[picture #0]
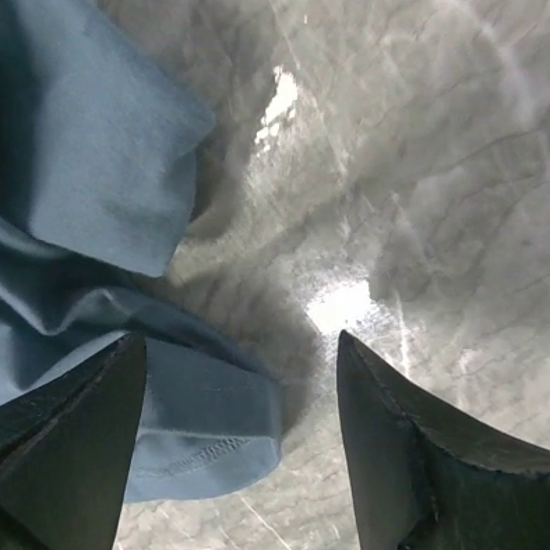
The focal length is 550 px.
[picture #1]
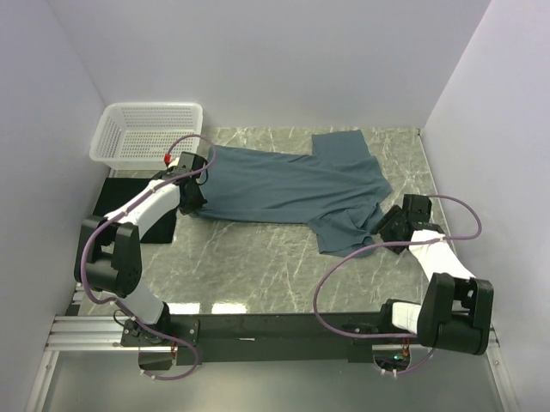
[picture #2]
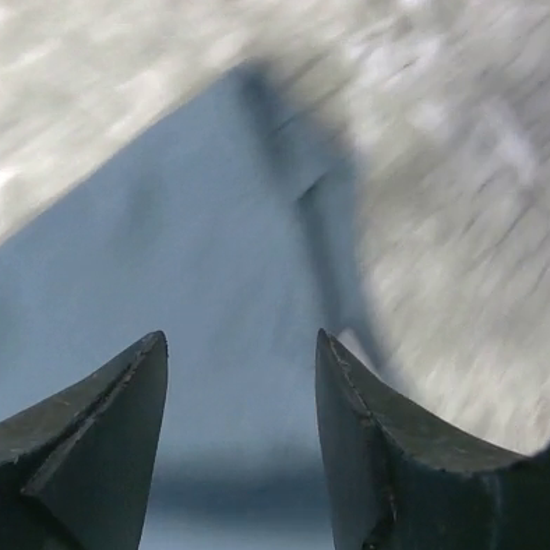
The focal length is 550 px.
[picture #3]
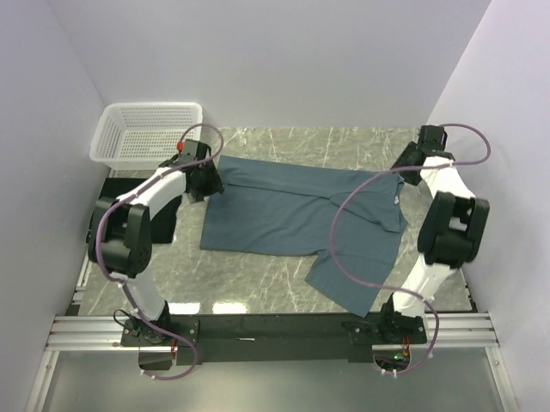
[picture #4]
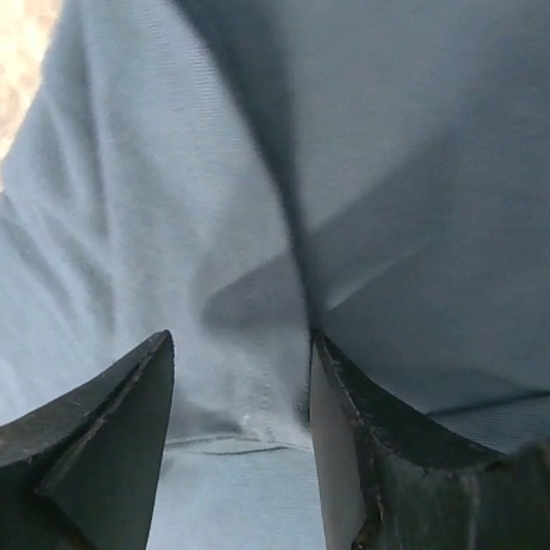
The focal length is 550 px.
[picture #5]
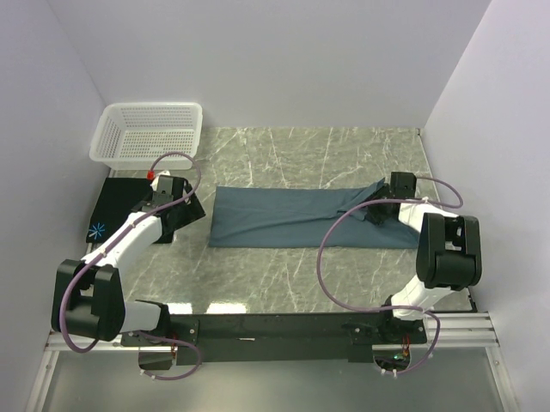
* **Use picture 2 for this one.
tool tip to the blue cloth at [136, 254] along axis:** 0.08m
